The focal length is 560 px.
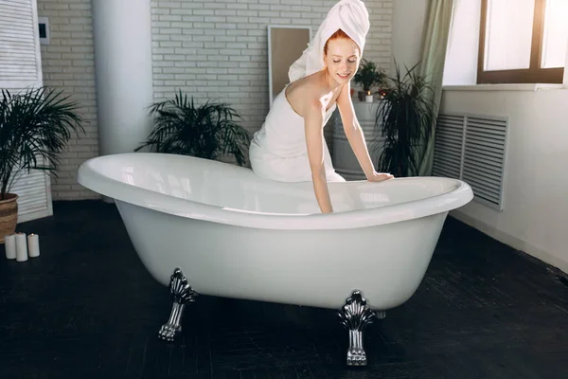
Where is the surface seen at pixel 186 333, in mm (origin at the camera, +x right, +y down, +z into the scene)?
(-444, 654, 2523)

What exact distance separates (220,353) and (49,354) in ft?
2.32

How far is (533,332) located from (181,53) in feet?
13.0

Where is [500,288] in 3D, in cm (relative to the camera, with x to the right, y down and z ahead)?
(120, 55, 309)

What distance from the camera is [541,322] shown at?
265 centimetres

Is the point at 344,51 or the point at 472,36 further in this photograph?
the point at 472,36

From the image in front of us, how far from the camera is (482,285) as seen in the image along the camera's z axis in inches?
123

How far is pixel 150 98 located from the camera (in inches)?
204

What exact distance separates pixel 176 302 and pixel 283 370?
1.85 feet

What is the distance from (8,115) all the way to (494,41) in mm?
3773

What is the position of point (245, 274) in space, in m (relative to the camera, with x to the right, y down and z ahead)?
(-0.15, 0.34, 2.25)

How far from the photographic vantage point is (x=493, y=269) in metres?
3.40

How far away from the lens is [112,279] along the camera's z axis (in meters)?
3.25

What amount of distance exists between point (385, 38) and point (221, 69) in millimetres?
1680

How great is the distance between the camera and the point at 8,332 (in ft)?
8.31

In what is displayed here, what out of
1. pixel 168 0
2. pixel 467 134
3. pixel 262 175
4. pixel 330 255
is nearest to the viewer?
pixel 330 255

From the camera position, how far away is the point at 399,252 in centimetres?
217

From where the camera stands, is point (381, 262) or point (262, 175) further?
point (262, 175)

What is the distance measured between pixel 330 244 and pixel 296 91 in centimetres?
91

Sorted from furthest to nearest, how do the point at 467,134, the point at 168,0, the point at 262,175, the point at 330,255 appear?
the point at 168,0
the point at 467,134
the point at 262,175
the point at 330,255

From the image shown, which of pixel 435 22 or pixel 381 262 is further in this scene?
pixel 435 22

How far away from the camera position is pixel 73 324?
8.61 feet

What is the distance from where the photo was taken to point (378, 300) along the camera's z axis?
2.25m
